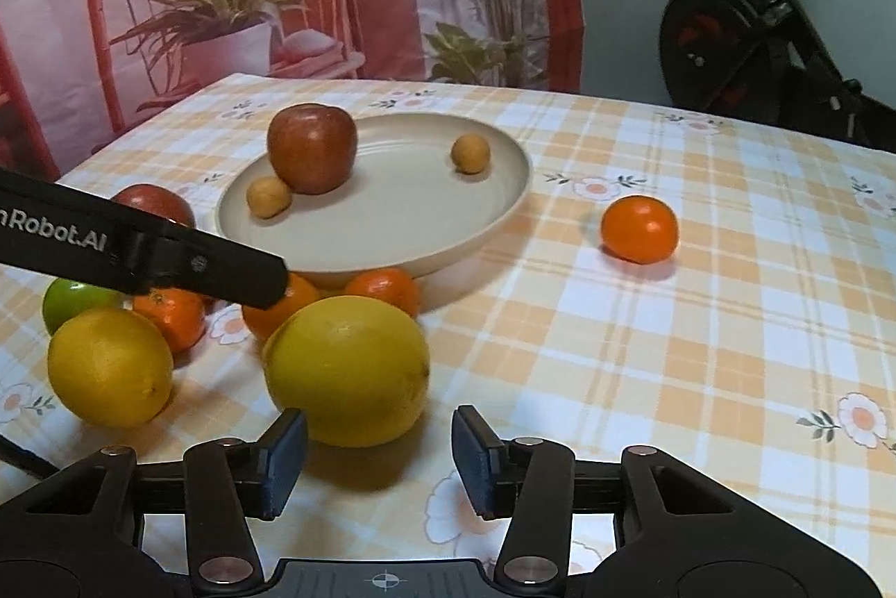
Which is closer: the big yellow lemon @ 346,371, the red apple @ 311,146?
The big yellow lemon.

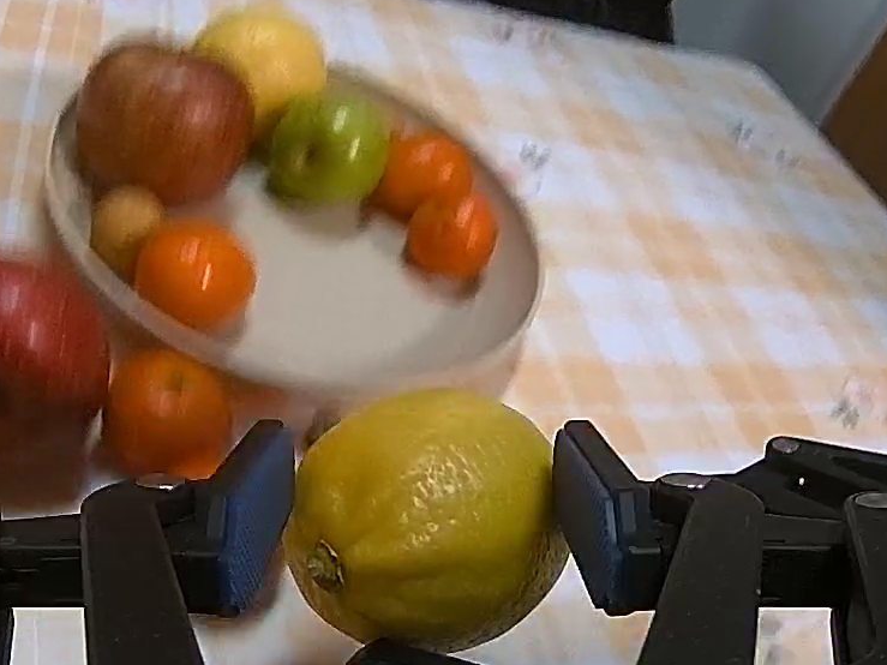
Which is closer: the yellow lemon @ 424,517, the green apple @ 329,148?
The yellow lemon.

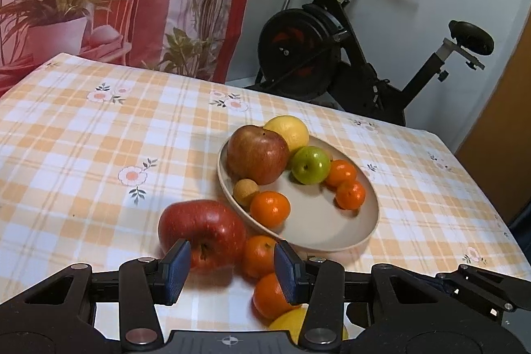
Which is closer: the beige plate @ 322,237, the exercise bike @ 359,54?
The beige plate.

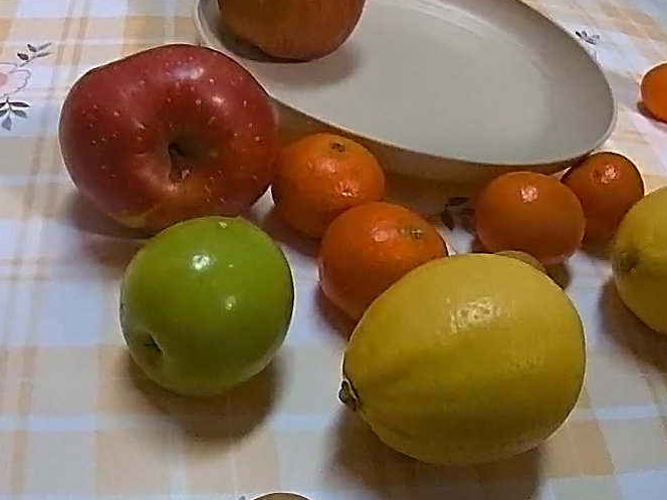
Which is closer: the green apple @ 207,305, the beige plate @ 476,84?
The green apple.

